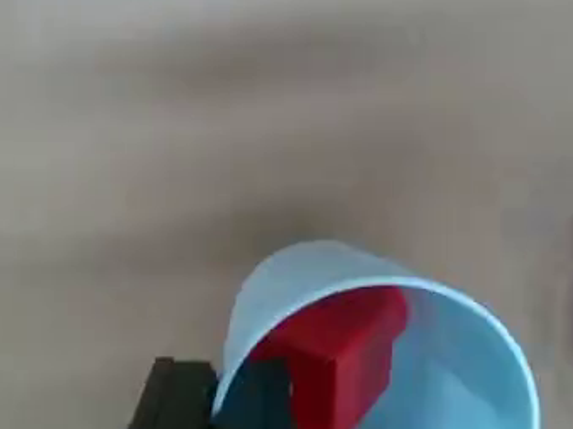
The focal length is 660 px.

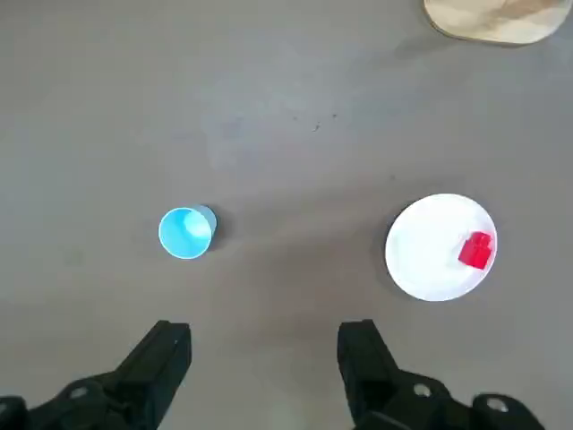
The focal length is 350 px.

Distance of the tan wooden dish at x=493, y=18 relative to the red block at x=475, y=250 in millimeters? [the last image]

Around 350 millimeters.

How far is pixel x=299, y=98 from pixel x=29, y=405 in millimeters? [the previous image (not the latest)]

~214 millimeters

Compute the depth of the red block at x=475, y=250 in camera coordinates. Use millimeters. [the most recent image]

556 millimeters from the camera.

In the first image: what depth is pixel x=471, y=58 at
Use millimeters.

It's about 293 millimeters away.

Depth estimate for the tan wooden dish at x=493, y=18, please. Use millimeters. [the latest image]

505 millimeters, roughly.

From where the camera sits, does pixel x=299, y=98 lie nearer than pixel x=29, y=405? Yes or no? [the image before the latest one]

yes

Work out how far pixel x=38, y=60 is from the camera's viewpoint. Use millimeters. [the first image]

Somewhere near 278 millimeters.

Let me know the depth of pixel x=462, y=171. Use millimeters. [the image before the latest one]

It's 312 millimeters away.

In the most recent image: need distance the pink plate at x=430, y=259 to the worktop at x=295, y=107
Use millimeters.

332 millimeters or so.

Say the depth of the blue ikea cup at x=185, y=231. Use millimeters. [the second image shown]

566 millimeters, roughly.

